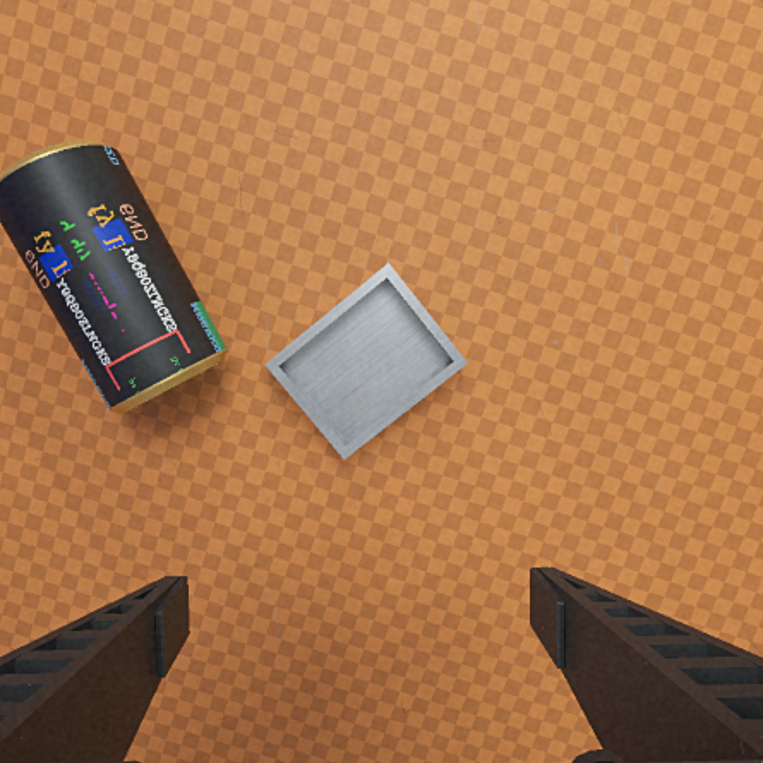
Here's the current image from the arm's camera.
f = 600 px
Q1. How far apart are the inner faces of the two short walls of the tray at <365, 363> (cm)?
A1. 7

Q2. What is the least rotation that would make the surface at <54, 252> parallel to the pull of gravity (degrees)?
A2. 79

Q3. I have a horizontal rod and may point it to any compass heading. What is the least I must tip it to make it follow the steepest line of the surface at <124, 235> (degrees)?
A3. 46

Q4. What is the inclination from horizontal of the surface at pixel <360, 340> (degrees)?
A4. 0

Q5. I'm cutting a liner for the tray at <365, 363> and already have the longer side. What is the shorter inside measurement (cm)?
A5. 6

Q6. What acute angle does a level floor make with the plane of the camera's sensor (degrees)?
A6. 9

